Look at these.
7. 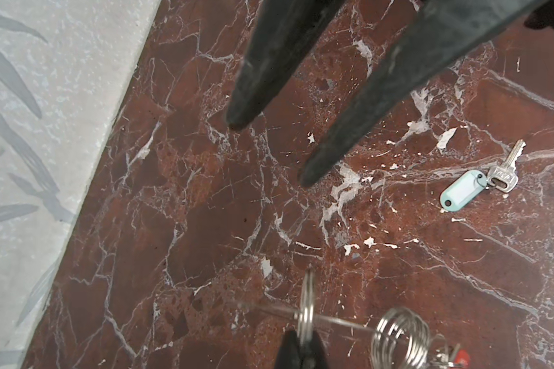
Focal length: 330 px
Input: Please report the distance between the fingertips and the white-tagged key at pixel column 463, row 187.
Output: about 28.5 cm
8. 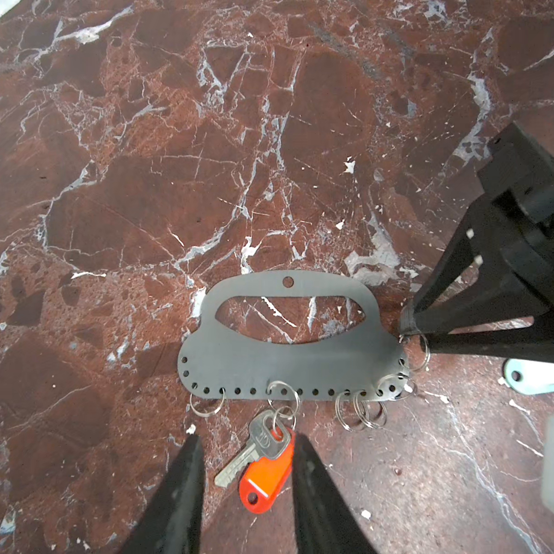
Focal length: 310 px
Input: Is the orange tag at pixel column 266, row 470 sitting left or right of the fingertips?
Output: right
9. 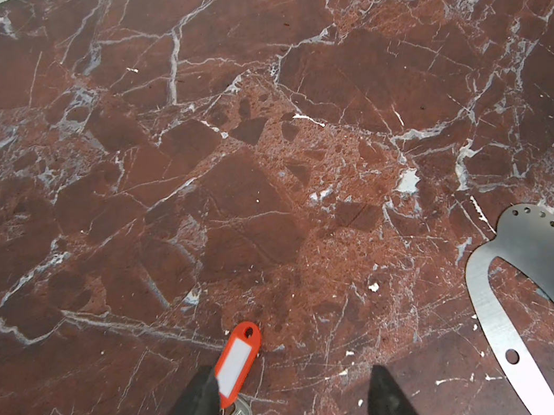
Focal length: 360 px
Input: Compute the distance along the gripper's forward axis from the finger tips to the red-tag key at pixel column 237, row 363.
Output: about 9.0 cm
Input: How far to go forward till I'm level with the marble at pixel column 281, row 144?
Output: about 20.6 cm
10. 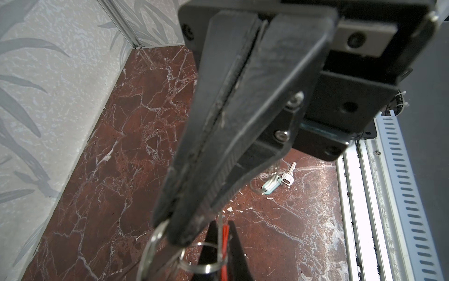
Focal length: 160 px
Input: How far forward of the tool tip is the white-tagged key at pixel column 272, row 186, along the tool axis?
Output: about 20.5 cm
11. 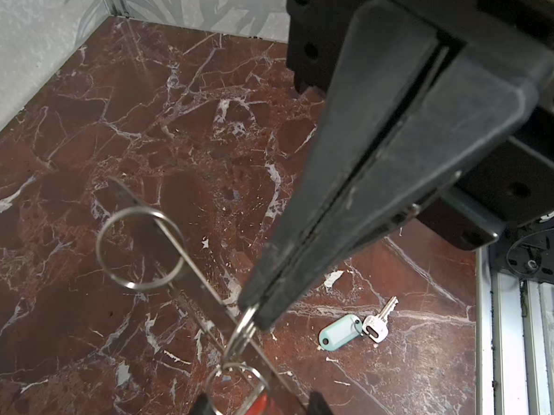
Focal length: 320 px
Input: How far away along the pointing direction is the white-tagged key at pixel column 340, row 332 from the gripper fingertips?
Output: about 18.9 cm
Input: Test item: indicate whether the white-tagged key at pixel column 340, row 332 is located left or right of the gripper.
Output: right
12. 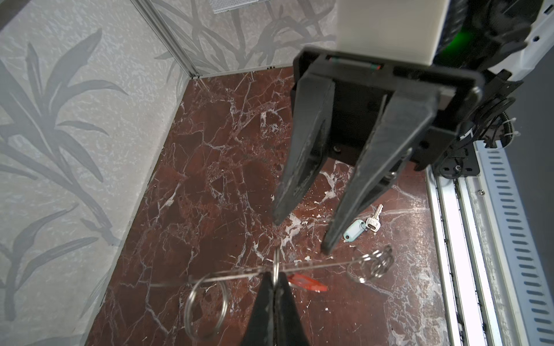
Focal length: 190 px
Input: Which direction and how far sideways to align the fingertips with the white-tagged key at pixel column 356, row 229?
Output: 16.1 cm right
